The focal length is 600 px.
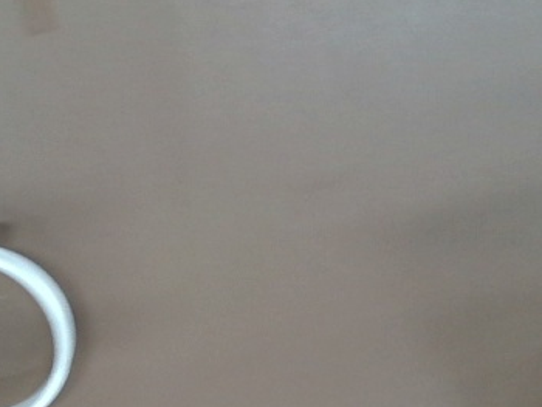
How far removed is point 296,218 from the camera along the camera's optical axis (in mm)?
499

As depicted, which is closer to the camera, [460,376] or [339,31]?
[339,31]

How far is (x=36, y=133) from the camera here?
443 mm

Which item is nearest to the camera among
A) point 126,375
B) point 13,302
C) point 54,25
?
point 54,25

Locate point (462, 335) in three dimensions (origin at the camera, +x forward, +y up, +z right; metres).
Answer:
(0.553, -0.119, 0.170)

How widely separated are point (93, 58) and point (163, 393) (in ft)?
0.93

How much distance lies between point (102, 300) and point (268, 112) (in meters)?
0.20

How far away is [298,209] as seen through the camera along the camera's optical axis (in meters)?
0.50

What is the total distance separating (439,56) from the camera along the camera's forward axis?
19.60 inches

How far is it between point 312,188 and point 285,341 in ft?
0.44

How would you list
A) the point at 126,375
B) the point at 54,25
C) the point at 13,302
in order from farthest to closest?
the point at 126,375 → the point at 13,302 → the point at 54,25

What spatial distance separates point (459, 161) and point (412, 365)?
0.606ft

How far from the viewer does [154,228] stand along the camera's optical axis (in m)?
0.48

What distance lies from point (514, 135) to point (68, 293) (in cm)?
38.9

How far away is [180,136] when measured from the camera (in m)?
0.47

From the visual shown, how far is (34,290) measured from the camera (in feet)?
1.51

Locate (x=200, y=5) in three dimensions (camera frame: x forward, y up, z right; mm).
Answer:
(452, 146, -53)

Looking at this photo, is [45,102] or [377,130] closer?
[45,102]

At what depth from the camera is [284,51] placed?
1.547 ft

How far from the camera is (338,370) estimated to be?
0.53 metres

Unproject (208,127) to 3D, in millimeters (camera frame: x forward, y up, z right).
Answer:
(470, 59, -50)

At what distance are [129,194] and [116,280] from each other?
0.07 meters

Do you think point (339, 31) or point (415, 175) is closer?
point (339, 31)
